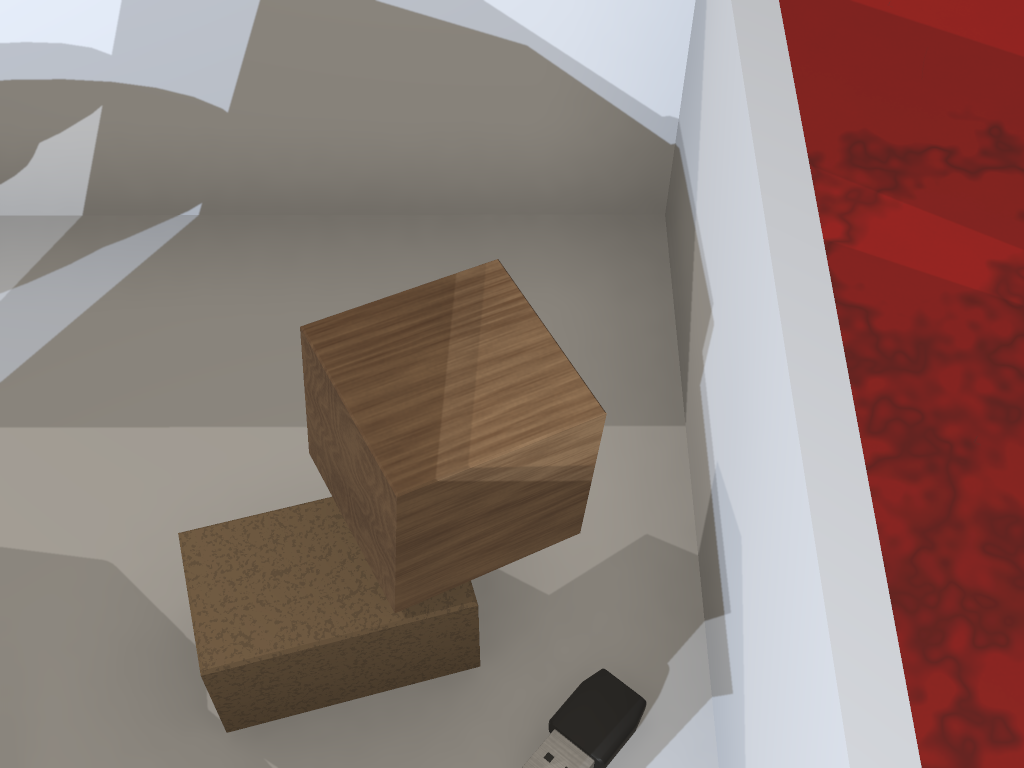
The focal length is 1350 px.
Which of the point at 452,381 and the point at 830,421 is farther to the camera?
the point at 452,381

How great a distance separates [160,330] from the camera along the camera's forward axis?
390 millimetres

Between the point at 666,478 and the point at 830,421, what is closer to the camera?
the point at 830,421

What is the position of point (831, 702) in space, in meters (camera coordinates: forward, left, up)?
(0.208, -0.049, -0.049)

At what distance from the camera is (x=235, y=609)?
0.987 feet

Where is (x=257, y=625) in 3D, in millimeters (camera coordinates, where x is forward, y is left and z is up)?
(299, 56, -53)

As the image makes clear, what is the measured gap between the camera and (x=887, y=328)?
396 millimetres

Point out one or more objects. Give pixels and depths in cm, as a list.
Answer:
- cube (449, 430): 27.1 cm

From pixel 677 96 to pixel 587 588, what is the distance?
0.459 feet

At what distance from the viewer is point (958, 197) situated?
0.426 m

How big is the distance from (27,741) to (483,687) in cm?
10.9

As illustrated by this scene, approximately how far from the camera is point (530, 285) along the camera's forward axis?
1.315ft

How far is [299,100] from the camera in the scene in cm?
37.8

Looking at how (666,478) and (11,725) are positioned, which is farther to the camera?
(666,478)

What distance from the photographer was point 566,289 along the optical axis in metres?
0.400

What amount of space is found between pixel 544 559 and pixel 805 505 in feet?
0.432

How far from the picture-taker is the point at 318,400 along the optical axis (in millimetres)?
293
